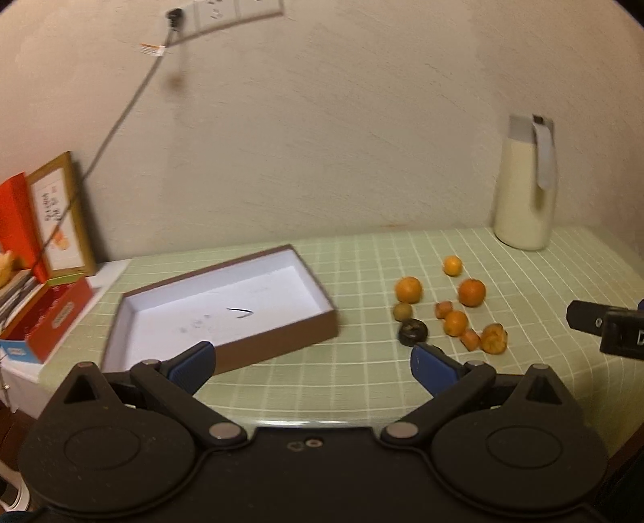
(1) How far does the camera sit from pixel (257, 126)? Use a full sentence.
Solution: Pixel (257, 126) sits 55.4 cm from the camera.
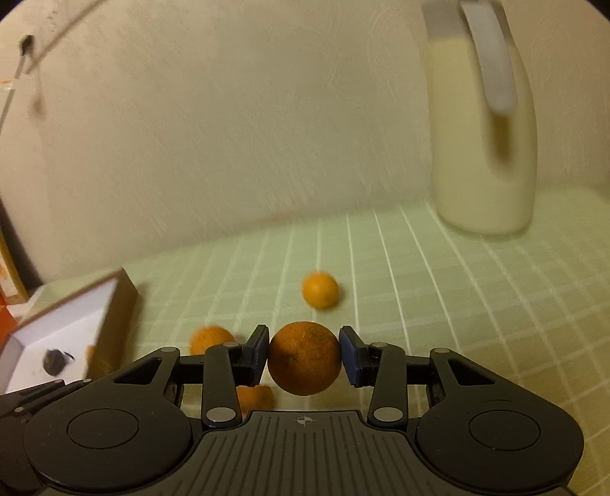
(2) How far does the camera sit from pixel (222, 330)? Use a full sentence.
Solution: Pixel (222, 330) sits 22.0 cm from the camera.
